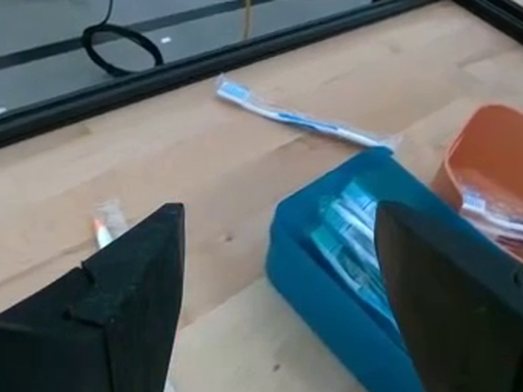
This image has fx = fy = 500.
Operator: is the blue tray at (x=359, y=334) close enough for the fingertips if they can only reach 90 millimeters?
A. Yes B. No
Robot: B
Operator: On which side of the gripper does the orange tray at (x=509, y=152) appear in the picture, right or left?
A. right B. left
Robot: A
Operator: is the orange tray at (x=509, y=152) farther from the camera than the blue tray at (x=359, y=334) or closer? pick one please
A. farther B. closer
Robot: A
Operator: Toward the blue tray at (x=359, y=334) in the image: is the orange tray at (x=509, y=152) moved up or down?
A. up B. down
Robot: B
